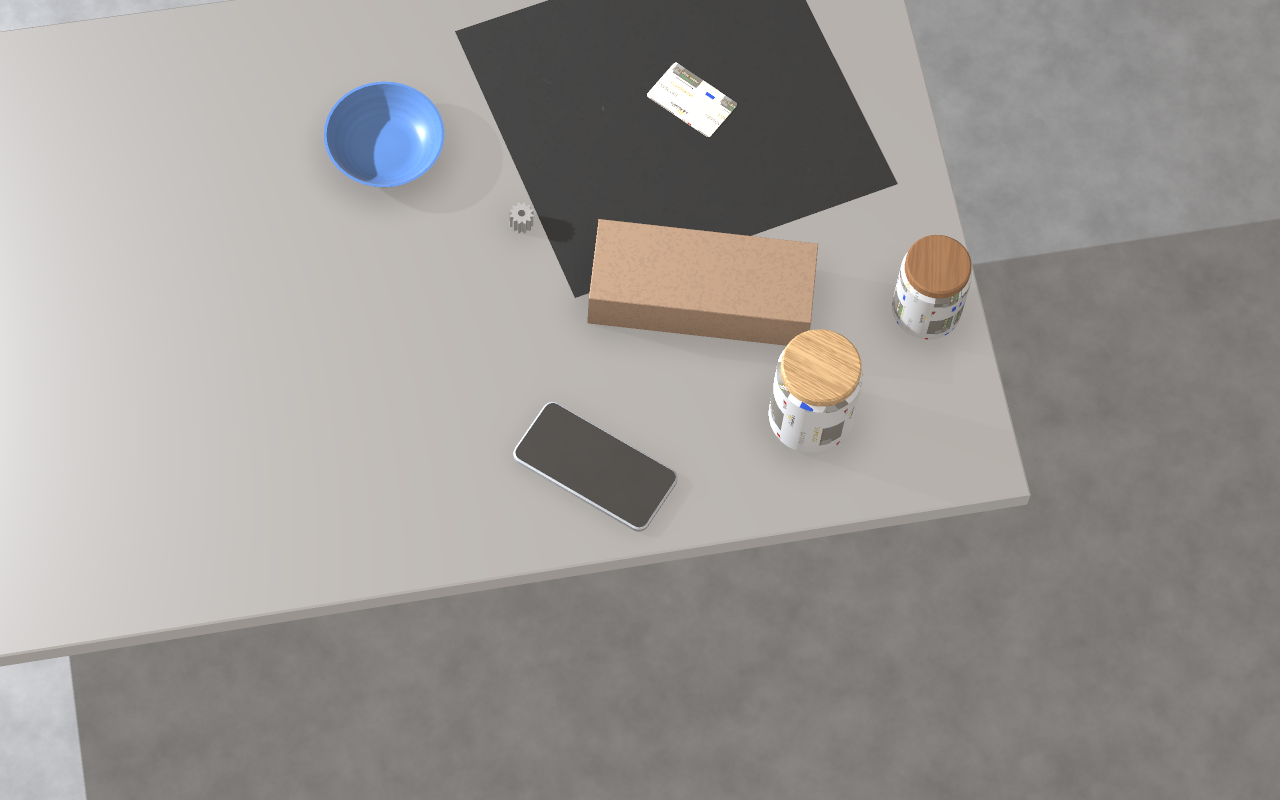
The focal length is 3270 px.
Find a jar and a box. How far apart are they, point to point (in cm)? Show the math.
Jar: pixel (932, 287), depth ≈ 336.4 cm
Box: pixel (701, 282), depth ≈ 341.2 cm
Offset in the image plane ≈ 23.7 cm
Depth offset = 341.2 − 336.4 = 4.8 cm
Straight-line distance = √(offset in the image plane² + depth offset²) = √(23.7² + 4.8²) = 24.2 cm
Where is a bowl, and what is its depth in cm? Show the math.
Position in the image: (384, 134)
Edges: (324, 134), (444, 134)
Size in the image = 444 − 324 = 120 px
True size ≈ 12.9 cm
Depth = focal length × true size / size in the image = 3270 × 12.9 / 120 = 351.5 cm
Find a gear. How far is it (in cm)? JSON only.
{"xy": [521, 217], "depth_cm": 347.7}
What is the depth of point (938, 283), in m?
3.367
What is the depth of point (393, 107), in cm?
353.9
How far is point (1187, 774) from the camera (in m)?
3.910
